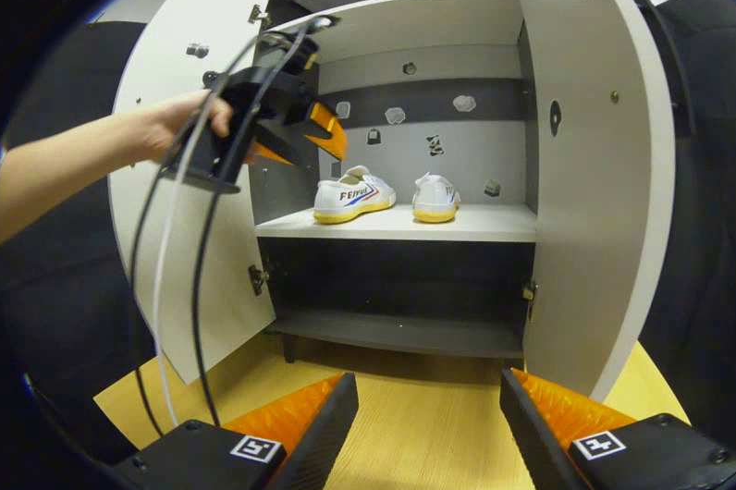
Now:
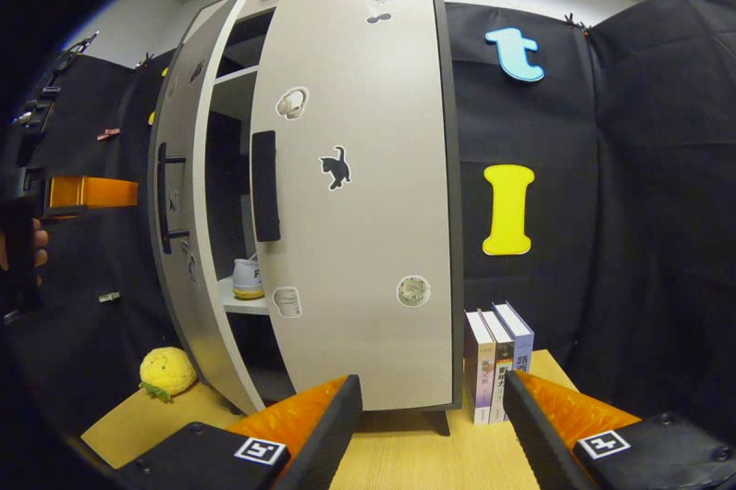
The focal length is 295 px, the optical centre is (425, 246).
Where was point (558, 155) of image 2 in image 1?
hidden
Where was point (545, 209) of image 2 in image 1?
hidden
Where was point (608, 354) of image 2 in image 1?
[672, 326]
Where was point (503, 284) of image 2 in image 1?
hidden
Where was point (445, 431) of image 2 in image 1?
hidden
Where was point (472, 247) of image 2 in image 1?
hidden
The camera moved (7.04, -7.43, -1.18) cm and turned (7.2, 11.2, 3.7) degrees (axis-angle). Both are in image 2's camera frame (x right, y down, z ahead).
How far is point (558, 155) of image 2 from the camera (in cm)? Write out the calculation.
Match in image 1: hidden, so can't triangulate
Depth by eye ~ 85.6 cm
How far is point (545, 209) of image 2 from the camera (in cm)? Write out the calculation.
Match in image 1: hidden, so can't triangulate
Depth by eye ~ 88.2 cm
